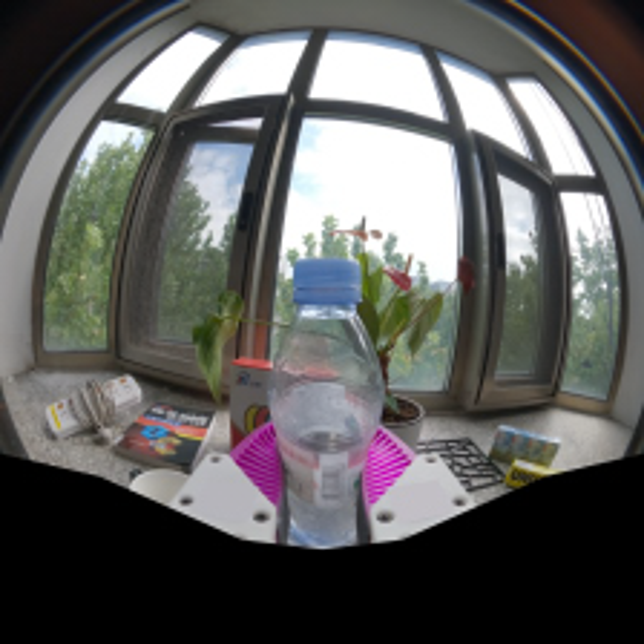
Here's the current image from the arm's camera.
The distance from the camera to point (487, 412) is 77.1 cm.
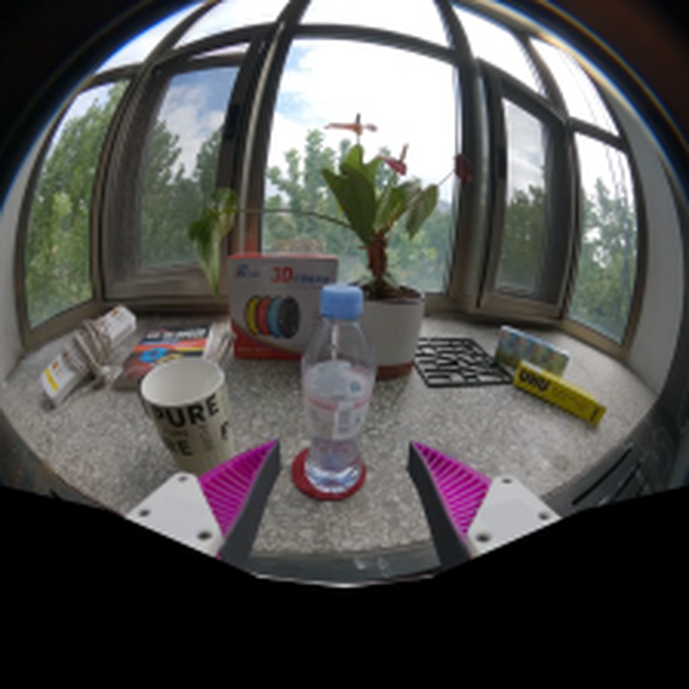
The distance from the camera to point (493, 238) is 71.9 cm.
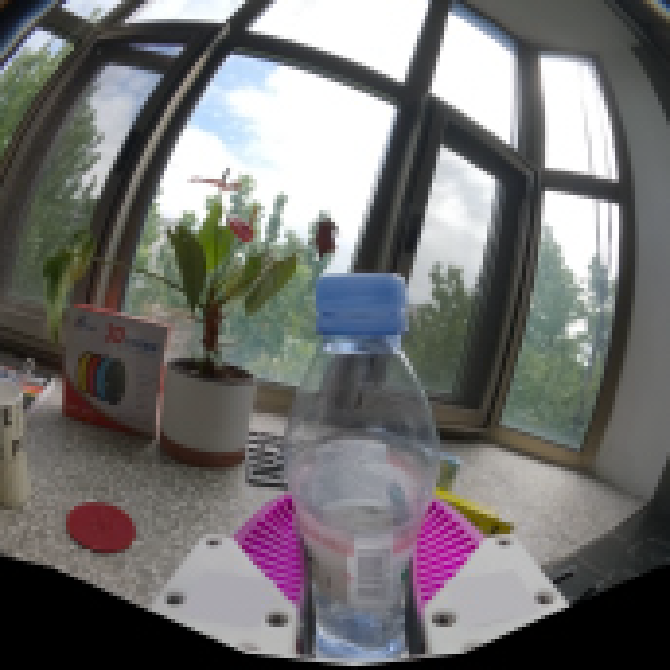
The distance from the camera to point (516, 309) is 113.9 cm.
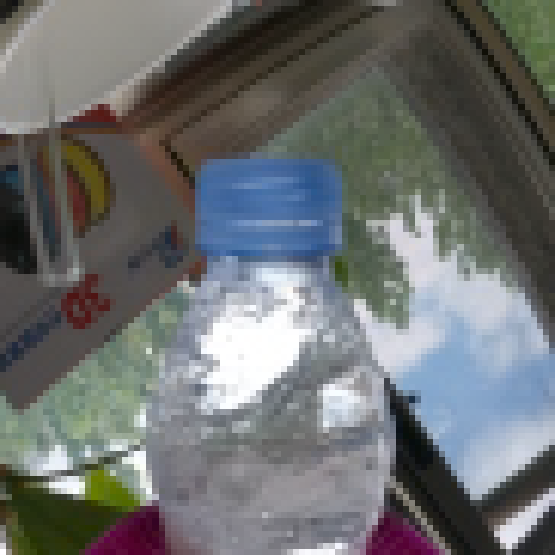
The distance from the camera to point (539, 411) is 93.3 cm.
